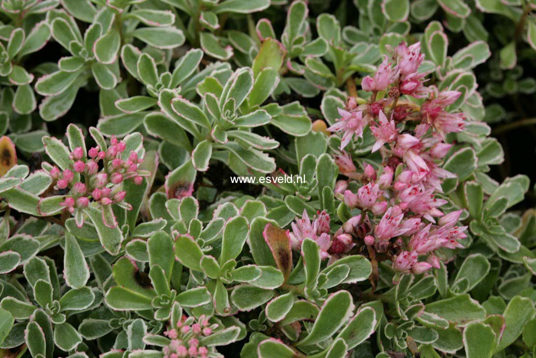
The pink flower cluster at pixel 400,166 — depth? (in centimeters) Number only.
28.1
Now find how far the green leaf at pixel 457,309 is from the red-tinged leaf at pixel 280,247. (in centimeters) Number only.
6.9
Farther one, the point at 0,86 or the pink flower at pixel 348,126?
point at 0,86
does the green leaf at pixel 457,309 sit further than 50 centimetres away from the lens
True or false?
False.
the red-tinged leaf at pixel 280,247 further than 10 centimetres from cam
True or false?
True.
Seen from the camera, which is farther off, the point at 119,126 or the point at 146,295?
point at 119,126
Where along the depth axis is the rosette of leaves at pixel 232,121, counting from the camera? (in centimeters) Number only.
29.3
